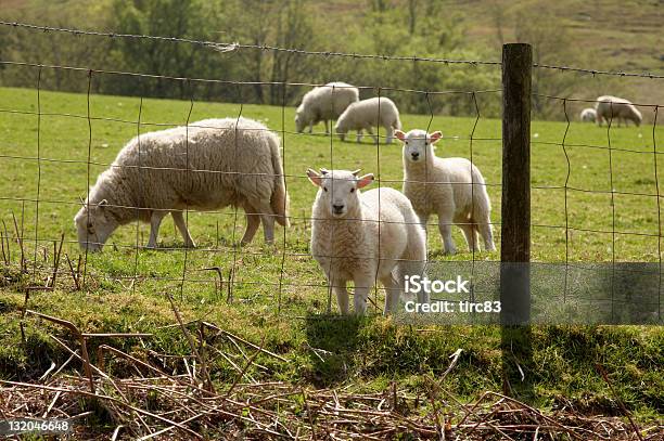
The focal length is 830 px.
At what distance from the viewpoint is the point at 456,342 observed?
5715mm

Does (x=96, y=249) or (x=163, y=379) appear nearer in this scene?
(x=163, y=379)

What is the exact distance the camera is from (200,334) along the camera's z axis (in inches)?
213

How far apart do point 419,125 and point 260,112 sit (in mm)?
6172

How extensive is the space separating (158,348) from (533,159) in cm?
1815

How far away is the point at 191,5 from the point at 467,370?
52948 mm

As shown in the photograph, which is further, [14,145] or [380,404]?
[14,145]

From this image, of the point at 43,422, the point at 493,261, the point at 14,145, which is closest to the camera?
the point at 43,422

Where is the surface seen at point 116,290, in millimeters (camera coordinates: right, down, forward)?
(-1678, 549, 6449)

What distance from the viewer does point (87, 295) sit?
20.0ft

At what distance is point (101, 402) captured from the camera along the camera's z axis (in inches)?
182

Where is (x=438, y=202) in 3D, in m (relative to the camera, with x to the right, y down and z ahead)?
(1.37, -0.24, 10.64)

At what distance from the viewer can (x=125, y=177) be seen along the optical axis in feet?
38.4

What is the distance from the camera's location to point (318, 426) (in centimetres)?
462

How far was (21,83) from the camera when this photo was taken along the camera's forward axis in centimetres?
4884

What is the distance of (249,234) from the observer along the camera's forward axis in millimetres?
12156

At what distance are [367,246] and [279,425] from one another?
247cm

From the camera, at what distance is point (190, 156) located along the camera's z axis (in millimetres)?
11742

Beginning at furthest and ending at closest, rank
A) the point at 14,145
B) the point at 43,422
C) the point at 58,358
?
the point at 14,145 > the point at 58,358 > the point at 43,422

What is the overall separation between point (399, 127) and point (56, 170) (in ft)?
40.2

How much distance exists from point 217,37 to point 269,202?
151 feet

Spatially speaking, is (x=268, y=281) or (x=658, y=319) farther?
(x=268, y=281)

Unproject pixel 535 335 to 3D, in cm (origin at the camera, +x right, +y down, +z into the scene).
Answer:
(143, 81, 580)
